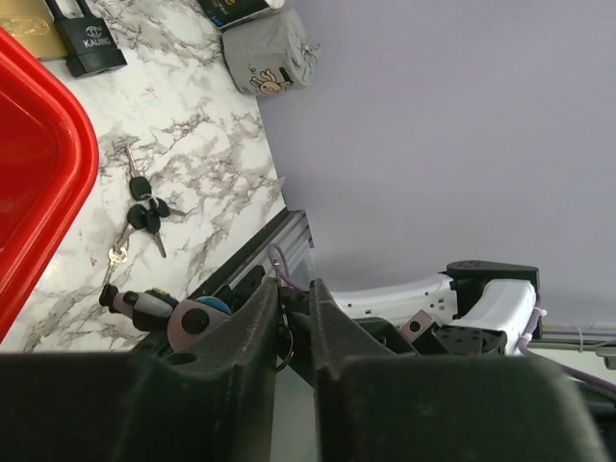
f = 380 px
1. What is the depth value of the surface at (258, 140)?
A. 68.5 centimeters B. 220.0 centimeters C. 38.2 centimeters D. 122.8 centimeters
A. 68.5 centimeters
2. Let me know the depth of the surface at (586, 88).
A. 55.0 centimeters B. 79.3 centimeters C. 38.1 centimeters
A. 55.0 centimeters
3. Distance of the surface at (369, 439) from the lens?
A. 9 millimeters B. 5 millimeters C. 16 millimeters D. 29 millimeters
D. 29 millimeters
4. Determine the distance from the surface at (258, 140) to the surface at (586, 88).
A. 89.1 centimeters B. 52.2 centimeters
B. 52.2 centimeters
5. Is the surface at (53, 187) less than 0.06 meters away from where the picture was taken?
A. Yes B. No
B. No
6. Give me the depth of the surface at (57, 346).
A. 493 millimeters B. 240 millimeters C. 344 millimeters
C. 344 millimeters
